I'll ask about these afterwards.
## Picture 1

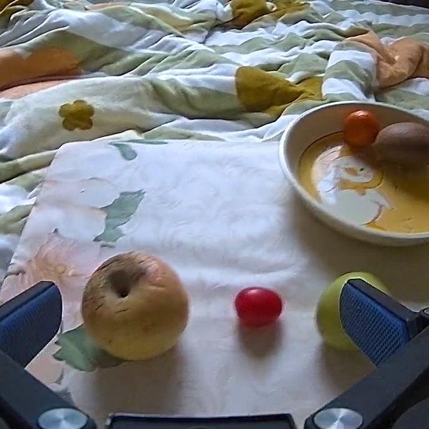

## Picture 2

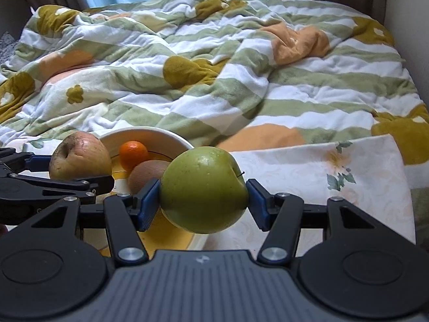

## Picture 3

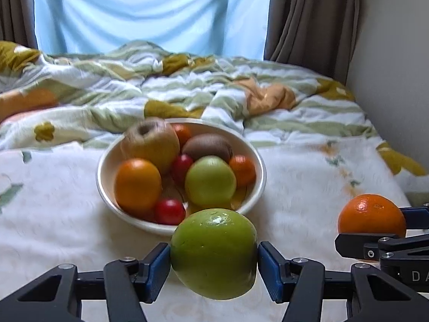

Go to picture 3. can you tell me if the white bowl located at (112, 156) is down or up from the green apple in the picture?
Up

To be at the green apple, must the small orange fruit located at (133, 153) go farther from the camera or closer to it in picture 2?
Closer

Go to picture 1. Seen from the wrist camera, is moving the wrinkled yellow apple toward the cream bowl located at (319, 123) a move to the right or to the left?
Right

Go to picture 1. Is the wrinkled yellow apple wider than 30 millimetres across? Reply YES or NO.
YES

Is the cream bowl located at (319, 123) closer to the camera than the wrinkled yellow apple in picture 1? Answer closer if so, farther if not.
Farther

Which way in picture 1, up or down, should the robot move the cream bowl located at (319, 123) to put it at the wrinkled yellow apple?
Down

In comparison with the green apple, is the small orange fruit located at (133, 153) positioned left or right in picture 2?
Left

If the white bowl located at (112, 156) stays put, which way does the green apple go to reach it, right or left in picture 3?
Left

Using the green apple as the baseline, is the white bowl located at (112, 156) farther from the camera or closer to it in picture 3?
Farther

